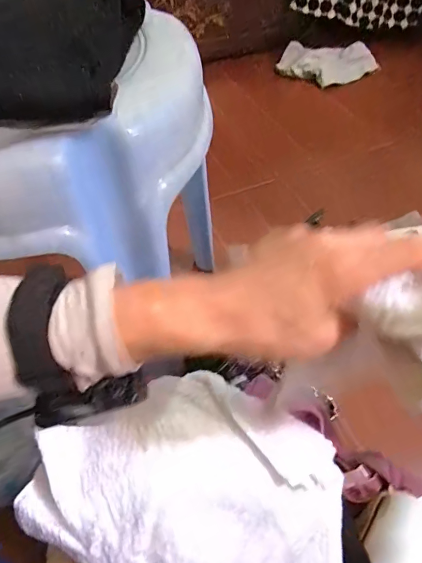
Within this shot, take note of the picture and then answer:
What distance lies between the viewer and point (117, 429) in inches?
14.97

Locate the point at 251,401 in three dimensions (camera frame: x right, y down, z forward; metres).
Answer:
(0.037, 0.110, 0.375)

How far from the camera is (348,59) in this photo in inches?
46.35

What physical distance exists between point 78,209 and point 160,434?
209 millimetres

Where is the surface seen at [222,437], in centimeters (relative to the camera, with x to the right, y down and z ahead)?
(1.0, 13.8, 36.1)

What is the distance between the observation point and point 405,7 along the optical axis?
1.211m

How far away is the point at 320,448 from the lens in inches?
14.82

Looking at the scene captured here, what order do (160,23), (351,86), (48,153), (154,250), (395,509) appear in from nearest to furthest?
1. (48,153)
2. (154,250)
3. (160,23)
4. (395,509)
5. (351,86)

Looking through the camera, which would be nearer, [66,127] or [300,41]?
[66,127]

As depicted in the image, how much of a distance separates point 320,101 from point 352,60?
16.8cm

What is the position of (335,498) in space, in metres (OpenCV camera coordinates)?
(0.112, 0.195, 0.368)

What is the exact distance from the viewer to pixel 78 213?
27.9cm

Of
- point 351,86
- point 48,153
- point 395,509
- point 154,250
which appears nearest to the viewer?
point 48,153

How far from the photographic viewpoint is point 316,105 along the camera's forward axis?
115.2cm

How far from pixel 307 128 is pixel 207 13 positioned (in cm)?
40.6

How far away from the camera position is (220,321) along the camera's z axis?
20.4cm

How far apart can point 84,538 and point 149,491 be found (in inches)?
2.66

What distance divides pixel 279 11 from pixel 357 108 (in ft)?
1.138

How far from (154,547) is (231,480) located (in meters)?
0.085

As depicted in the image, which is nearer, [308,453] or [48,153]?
[48,153]

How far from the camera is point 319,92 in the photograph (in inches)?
44.88

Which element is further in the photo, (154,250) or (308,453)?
(308,453)

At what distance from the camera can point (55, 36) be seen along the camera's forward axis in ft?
3.667
